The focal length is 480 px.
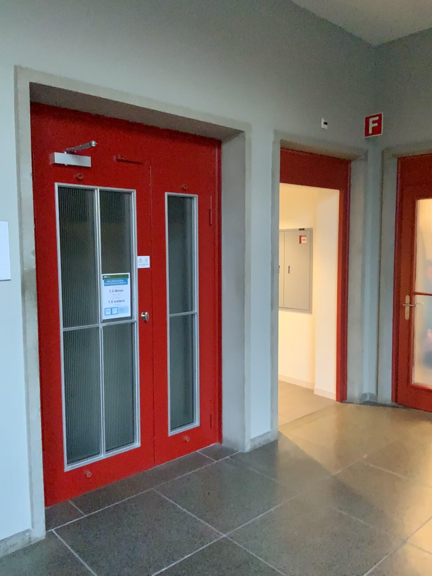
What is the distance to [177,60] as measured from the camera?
3072 millimetres

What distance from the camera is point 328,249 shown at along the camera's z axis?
481cm

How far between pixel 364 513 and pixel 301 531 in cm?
43

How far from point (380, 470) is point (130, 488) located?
170 centimetres

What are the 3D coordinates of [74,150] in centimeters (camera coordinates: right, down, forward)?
(-85, -79, 289)

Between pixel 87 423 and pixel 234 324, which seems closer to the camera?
pixel 87 423

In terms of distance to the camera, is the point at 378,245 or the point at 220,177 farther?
the point at 378,245

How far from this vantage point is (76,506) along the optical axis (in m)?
2.87

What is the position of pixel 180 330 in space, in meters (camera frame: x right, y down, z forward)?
(-0.26, 0.37, 3.59)

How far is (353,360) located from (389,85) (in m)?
2.66

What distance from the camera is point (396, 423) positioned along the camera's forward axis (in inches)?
163

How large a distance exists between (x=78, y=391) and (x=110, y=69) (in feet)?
6.43

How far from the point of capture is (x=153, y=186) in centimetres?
329

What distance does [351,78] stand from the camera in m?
4.43

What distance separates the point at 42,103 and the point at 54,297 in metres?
1.10

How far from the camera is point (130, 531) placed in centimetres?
263

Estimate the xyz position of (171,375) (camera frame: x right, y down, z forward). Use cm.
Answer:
(-32, 69, 353)

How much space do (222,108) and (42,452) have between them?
2.52 metres

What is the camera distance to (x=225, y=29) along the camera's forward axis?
3.34m

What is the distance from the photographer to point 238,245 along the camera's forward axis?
12.0ft

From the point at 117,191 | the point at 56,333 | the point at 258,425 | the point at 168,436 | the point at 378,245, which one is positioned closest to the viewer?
the point at 56,333

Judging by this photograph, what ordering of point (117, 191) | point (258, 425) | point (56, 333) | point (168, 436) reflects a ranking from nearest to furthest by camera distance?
point (56, 333) < point (117, 191) < point (168, 436) < point (258, 425)

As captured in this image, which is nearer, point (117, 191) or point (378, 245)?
point (117, 191)
